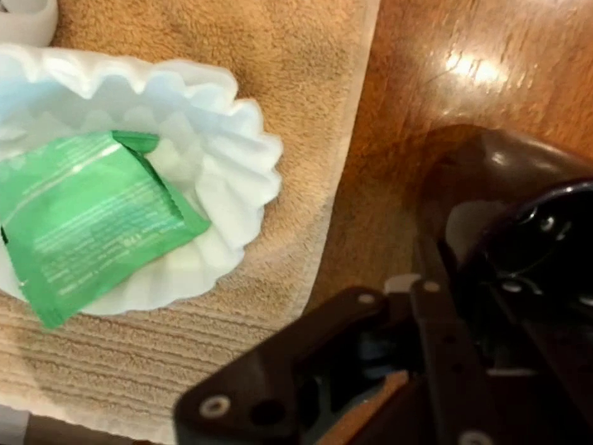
A gripper closing on the green packet at (96, 211) needs an opening of about 8 centimetres.
